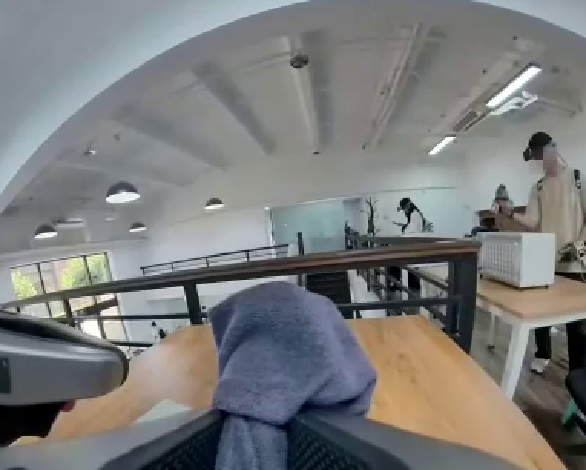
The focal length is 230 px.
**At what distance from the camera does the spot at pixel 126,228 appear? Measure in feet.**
20 feet

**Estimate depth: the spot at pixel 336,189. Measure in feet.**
21 feet

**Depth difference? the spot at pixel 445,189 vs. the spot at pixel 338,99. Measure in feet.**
6 feet

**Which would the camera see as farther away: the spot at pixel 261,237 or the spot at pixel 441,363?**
the spot at pixel 261,237

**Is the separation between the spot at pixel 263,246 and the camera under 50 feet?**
yes

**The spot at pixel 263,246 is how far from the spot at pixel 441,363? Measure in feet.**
21 feet

